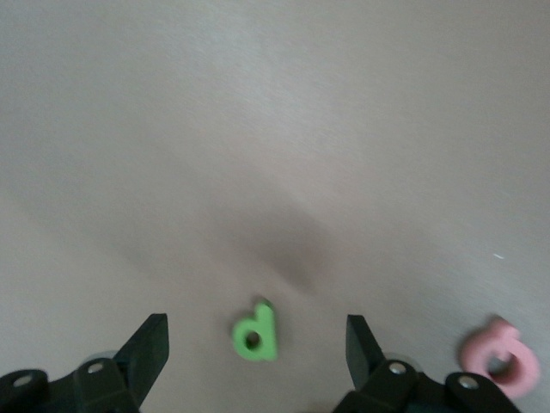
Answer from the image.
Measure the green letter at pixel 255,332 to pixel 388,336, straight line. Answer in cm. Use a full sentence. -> The distance separating the green letter at pixel 255,332 and pixel 388,336 is roughly 7.6cm.
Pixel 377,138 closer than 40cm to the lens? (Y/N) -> Y
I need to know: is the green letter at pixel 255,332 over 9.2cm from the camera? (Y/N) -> Y
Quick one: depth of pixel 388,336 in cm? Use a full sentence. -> Relative to the camera, pixel 388,336 sits at a depth of 18.8cm.
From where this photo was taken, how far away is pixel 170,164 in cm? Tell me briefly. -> The camera sees pixel 170,164 at a depth of 19.7cm.
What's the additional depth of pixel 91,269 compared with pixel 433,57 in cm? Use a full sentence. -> The depth of pixel 91,269 minus the depth of pixel 433,57 comes out to 3.6cm.
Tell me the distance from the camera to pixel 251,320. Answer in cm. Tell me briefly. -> Along the camera's viewing axis, pixel 251,320 is 19.2cm out.
